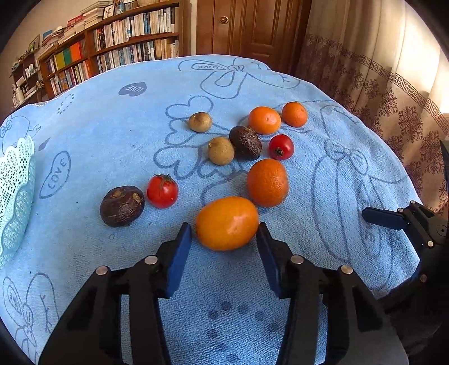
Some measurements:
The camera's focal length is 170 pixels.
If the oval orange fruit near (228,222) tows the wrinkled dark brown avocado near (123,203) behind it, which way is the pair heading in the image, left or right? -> right
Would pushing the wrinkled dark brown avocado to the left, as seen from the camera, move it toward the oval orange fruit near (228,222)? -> no
